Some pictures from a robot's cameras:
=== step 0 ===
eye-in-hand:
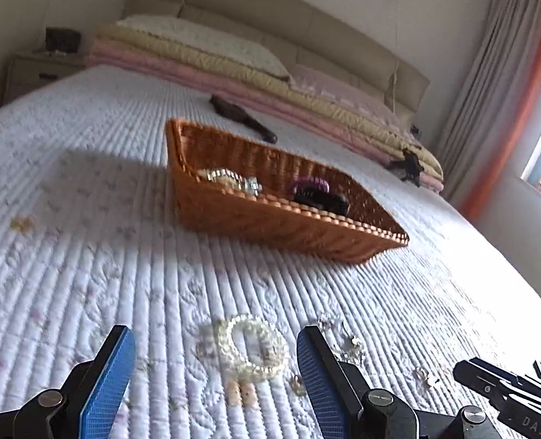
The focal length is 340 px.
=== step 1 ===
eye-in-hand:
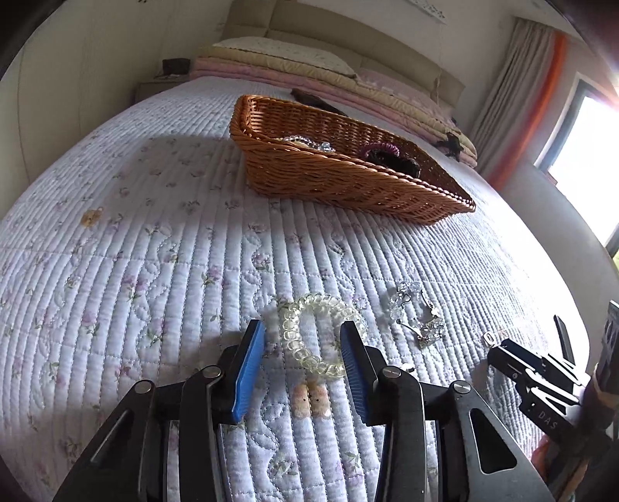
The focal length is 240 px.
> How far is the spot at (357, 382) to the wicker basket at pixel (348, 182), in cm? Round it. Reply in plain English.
My estimate is 16 cm.
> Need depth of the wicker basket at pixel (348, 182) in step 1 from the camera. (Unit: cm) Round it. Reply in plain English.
It's about 19 cm away.
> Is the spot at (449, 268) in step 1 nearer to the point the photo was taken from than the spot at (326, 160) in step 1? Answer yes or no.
no
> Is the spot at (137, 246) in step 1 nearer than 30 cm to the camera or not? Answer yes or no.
yes
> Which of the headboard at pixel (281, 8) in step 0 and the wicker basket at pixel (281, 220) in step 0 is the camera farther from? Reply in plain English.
My answer is the headboard.
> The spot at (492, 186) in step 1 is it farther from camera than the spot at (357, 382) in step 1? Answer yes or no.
yes
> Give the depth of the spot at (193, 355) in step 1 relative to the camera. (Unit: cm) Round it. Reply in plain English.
Maybe 11 cm.
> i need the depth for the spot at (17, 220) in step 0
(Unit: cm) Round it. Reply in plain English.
Roughly 21 cm.
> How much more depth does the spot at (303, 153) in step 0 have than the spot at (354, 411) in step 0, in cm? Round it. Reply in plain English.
Close to 79 cm.
